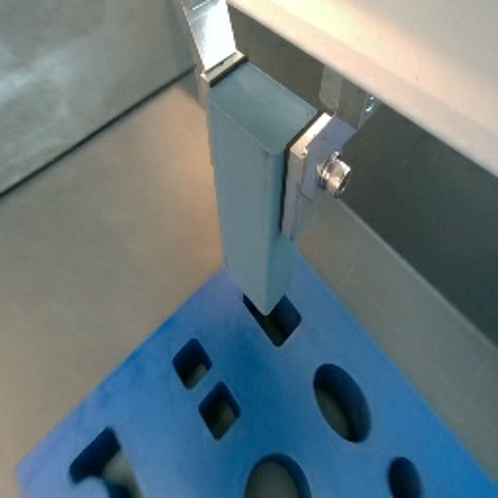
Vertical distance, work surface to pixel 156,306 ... 0 mm
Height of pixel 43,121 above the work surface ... 27 mm
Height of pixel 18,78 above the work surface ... 56 mm
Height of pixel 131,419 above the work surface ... 48 mm
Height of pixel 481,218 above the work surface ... 70 mm
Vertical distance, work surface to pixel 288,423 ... 48 mm
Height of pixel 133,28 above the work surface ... 51 mm
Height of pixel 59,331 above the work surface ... 0 mm
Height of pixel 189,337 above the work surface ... 47 mm
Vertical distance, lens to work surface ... 268 mm
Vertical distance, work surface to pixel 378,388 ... 49 mm
